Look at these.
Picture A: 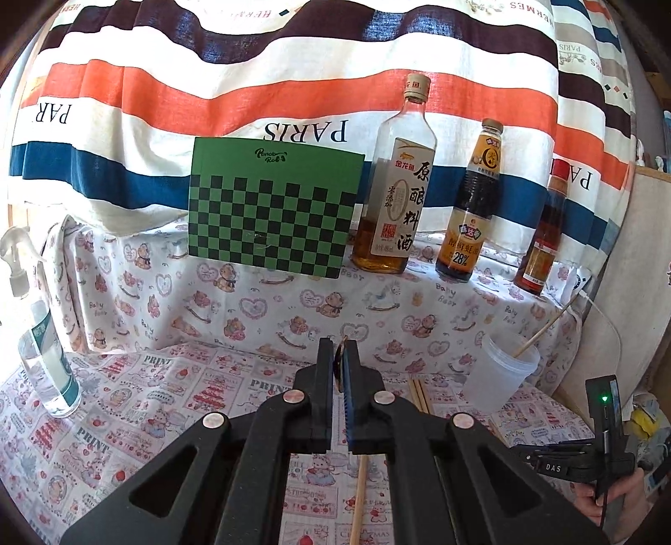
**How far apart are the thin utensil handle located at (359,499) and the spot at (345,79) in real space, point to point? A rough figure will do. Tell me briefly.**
Best guess: 49 centimeters.

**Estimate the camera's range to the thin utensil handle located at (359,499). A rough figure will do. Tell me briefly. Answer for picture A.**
Estimated at 17 centimeters.

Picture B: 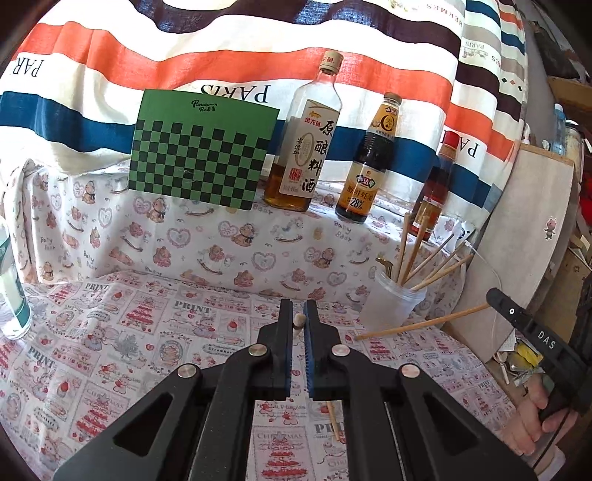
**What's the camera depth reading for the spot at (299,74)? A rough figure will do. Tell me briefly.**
28 centimeters from the camera.

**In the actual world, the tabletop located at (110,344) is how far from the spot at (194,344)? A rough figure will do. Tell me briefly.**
About 11 centimeters.

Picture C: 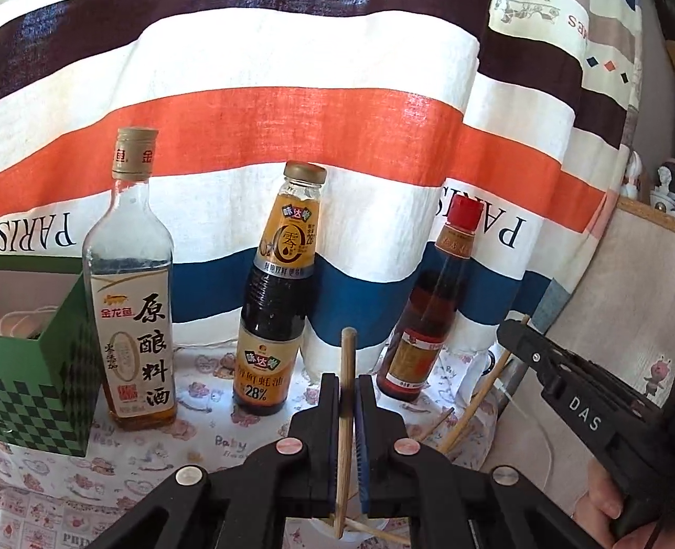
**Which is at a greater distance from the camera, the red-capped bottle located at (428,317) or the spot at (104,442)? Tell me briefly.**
The red-capped bottle located at (428,317), I'd say.

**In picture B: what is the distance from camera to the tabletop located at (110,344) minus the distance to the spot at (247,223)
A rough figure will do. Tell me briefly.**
About -13 centimeters.

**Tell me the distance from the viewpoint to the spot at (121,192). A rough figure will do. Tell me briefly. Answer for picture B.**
About 24 centimeters.

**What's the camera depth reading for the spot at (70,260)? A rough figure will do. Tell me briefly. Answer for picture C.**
22 centimeters from the camera.

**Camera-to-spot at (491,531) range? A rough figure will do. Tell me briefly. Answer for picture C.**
Roughly 5 centimeters from the viewpoint.

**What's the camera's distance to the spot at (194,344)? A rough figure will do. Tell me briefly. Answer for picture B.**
23 centimeters or so.

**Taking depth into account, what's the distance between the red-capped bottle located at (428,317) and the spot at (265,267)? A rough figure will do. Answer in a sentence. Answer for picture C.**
I get 19 centimeters.

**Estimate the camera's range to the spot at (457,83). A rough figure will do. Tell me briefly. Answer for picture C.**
19 centimeters or so.

